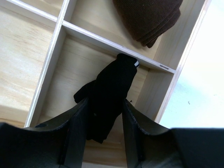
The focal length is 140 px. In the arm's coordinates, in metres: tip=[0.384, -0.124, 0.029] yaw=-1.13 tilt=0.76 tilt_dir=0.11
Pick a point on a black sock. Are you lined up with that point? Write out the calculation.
Black sock: pixel (112, 82)
Where the gripper would land if lowered vertically: (106, 100)
Gap right in the picture ≈ 0.003 m
Gap up in the picture ≈ 0.023 m
Picture right, in the arm's axes = (cos(yaw), sin(yaw)) = (cos(-1.13), sin(-1.13)) = (0.427, -0.904)
Picture up, in the arm's axes = (-sin(yaw), cos(yaw)) = (0.904, 0.427)
Move = gap right × picture right + gap up × picture up = 0.003 × (0.427, -0.904) + 0.023 × (0.904, 0.427) = (0.022, 0.007) m
Target = tip + move = (0.384, -0.124) + (0.022, 0.007) = (0.406, -0.117) m
Distance to move = √(0.022² + 0.007²) = 0.023 m
Lined up (within 0.02 m)? 0.023 ≥ 0.02, so no
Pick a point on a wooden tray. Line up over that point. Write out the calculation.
Wooden tray: pixel (101, 39)
Where the gripper would land if lowered vertically: (106, 100)
Gap right in the picture ≈ -0.009 m
Gap up in the picture ≈ 0.062 m
Picture right, in the arm's axes = (cos(yaw), sin(yaw)) = (cos(-1.13), sin(-1.13)) = (0.427, -0.904)
Picture up, in the arm's axes = (-sin(yaw), cos(yaw)) = (0.904, 0.427)
Move = gap right × picture right + gap up × picture up = -0.009 × (0.427, -0.904) + 0.062 × (0.904, 0.427) = (0.052, 0.035) m
Target = tip + move = (0.384, -0.124) + (0.052, 0.035) = (0.436, -0.089) m
Distance to move = √(0.052² + 0.035²) = 0.063 m
Lined up already (within 0.02 m)? 0.063 ≥ 0.02, so no
